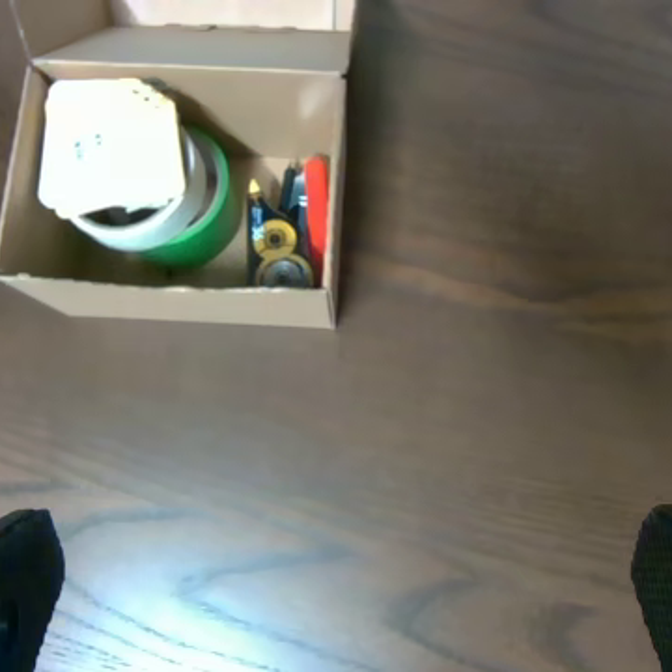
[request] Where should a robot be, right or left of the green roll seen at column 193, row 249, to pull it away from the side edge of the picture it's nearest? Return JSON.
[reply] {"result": "right"}
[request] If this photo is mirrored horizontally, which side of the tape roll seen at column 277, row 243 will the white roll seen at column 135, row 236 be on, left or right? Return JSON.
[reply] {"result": "right"}
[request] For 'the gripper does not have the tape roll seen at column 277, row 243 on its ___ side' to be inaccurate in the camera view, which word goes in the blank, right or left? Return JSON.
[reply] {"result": "left"}
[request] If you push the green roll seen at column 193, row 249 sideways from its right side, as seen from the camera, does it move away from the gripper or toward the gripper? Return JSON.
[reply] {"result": "away from the gripper"}
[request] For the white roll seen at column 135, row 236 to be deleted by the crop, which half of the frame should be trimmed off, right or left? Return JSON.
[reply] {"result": "left"}
